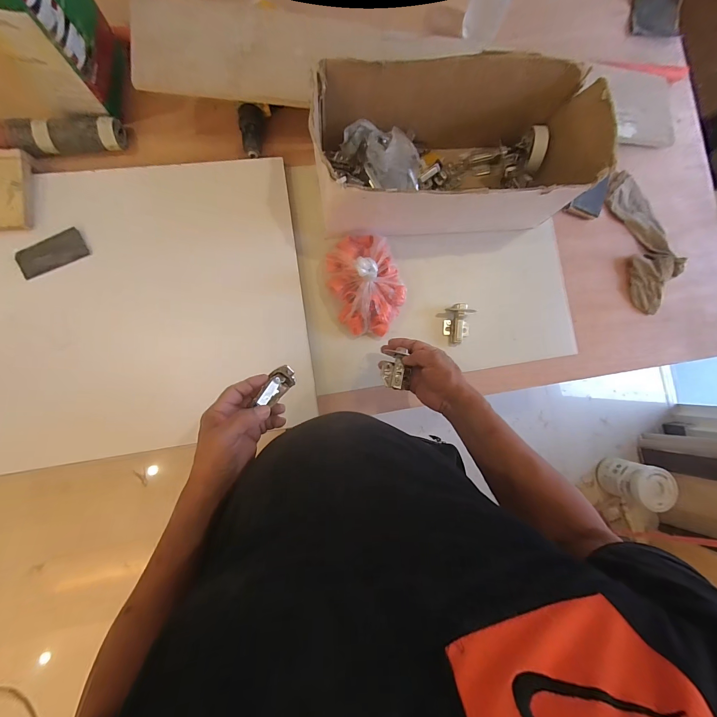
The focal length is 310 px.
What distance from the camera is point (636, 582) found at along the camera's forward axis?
0.202 metres

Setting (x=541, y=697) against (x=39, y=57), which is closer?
(x=541, y=697)

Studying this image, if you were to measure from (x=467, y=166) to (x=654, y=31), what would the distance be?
63.2cm

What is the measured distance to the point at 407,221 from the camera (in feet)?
1.927

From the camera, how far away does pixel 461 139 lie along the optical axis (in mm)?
646

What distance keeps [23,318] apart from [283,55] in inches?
26.31

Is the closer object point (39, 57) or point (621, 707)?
point (621, 707)

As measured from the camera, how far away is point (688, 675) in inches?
5.48

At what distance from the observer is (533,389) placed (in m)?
1.440

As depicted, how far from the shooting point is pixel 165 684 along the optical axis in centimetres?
22.1

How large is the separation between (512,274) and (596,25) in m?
0.704

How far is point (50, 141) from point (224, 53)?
0.353m

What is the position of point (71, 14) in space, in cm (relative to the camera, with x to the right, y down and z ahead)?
(-43.6, -52.3, 47.7)

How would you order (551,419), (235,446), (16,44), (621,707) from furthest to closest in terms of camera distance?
(551,419) > (16,44) > (235,446) > (621,707)

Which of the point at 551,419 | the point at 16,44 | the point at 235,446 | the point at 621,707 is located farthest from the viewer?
the point at 551,419

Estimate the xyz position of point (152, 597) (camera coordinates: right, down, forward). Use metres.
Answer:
(-0.208, 0.242, 0.317)

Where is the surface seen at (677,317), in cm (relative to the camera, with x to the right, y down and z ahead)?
(71.0, -9.2, 69.9)

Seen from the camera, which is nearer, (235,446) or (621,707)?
(621,707)

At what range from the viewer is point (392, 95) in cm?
53.6

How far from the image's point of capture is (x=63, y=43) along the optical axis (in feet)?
1.537

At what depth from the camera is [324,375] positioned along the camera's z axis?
23.52 inches

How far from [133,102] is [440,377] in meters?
0.775

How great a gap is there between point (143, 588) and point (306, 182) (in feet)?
2.193
